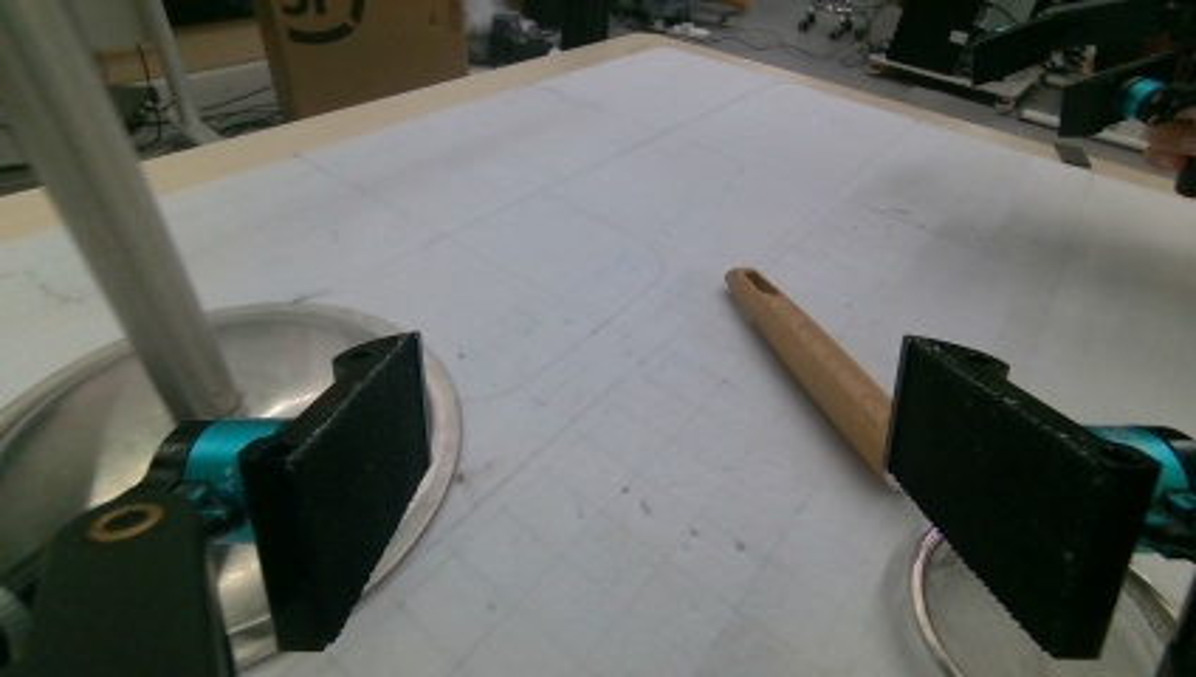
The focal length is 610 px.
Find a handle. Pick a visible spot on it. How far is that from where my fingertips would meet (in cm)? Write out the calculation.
Where the fingertips would meet: pixel (650, 379), depth ≈ 11.4 cm
Handle: pixel (810, 362), depth ≈ 23.2 cm
Forward = object depth - fingertip depth = 23.2 - 11.4 = 11.8 cm
Right of the fingertips ≈ 7.1 cm
Down from the fingertips ≈ 0.2 cm
Total distance = √(forward² + right² + down²) = √(11.8² + 7.1² + 0.2²) = 13.8 cm
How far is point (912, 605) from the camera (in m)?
0.177
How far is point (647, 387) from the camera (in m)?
0.236
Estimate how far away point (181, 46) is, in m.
2.067
